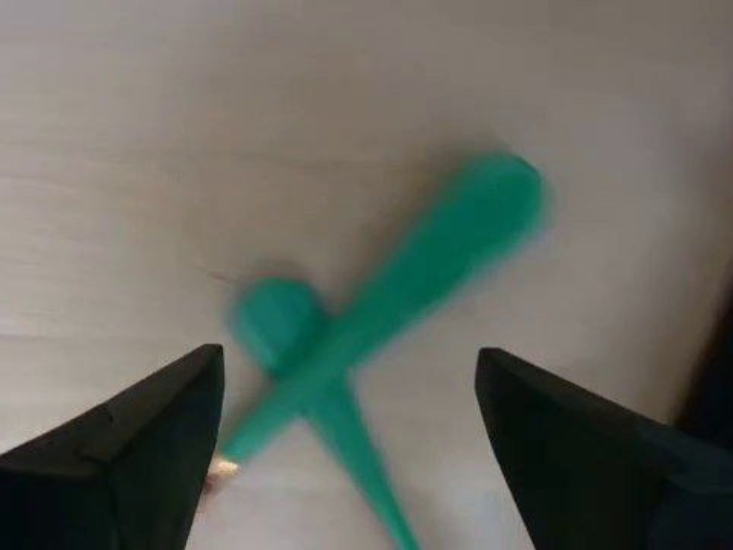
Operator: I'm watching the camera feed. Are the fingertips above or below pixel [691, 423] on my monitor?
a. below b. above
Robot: b.
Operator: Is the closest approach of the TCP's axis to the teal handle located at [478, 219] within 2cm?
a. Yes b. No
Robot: b.
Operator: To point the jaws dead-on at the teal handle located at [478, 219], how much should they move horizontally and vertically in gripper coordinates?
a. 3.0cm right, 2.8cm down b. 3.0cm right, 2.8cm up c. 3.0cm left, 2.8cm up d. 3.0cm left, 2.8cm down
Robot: b.
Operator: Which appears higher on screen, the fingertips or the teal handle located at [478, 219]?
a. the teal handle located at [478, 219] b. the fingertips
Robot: a.
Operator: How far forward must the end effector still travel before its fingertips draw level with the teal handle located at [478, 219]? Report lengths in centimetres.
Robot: 1.8cm.
